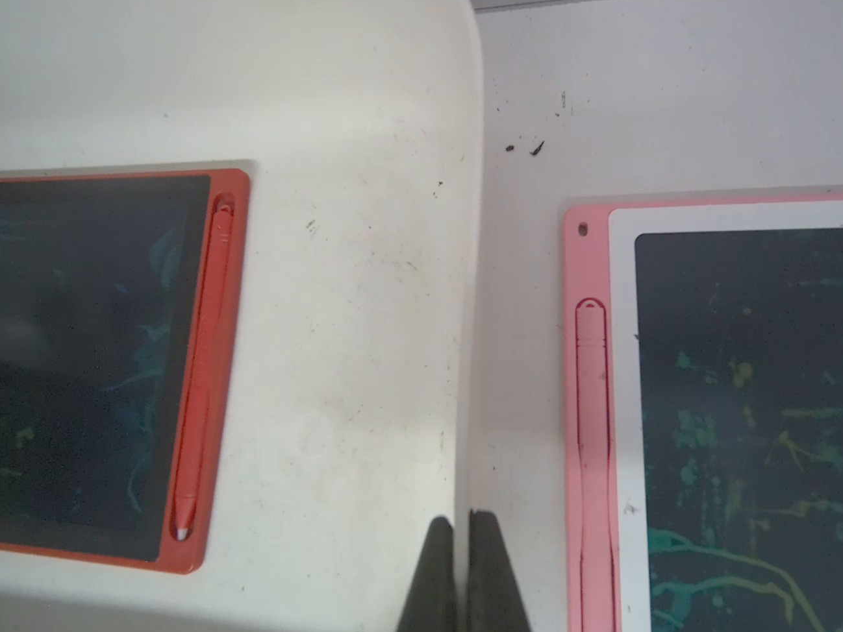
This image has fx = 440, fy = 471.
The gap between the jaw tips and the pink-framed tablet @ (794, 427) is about 12.8 cm.
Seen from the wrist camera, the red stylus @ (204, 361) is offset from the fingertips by 8.0 cm left.
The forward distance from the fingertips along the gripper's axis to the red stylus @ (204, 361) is 6.5 cm.
